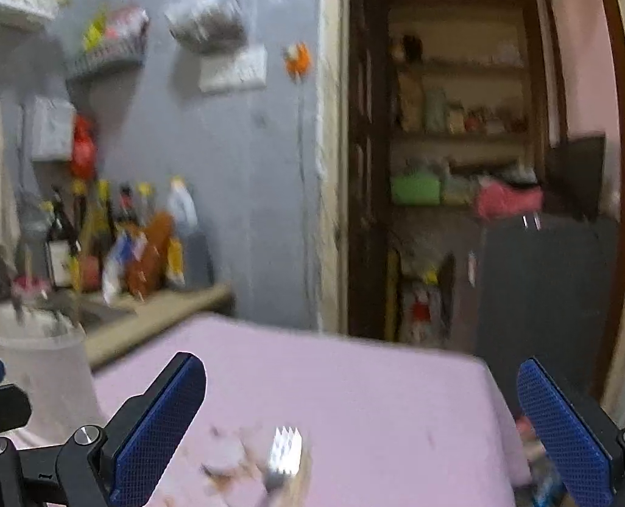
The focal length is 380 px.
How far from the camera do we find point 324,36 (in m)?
0.71

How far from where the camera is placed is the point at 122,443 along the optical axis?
0.221ft

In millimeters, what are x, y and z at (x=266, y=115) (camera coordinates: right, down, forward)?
(-105, -298, 773)

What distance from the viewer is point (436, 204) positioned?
186.4cm

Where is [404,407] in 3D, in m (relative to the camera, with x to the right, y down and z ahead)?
(0.096, 0.167, 0.372)

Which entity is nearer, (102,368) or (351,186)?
(102,368)

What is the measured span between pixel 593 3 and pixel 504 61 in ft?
2.50

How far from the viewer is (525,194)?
147.6 centimetres

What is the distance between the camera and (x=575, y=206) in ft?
3.43

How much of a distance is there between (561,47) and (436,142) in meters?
0.87

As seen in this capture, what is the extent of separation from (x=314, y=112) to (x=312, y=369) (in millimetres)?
521

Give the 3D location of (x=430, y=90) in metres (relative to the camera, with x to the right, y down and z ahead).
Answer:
(0.625, -0.890, 1.833)

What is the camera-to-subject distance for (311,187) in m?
0.77

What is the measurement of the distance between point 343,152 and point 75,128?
75.3cm

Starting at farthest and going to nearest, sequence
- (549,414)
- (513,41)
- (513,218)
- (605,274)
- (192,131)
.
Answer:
(513,41) > (513,218) > (605,274) > (192,131) > (549,414)

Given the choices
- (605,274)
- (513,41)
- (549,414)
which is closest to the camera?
(549,414)

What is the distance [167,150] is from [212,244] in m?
0.27

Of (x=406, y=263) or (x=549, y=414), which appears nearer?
(x=549, y=414)

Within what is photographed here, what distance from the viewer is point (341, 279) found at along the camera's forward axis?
31.89 inches

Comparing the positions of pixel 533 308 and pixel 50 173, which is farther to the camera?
pixel 533 308

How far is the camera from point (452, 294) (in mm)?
1485

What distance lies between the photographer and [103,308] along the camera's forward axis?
69.7 centimetres

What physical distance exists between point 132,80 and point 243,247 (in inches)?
22.96
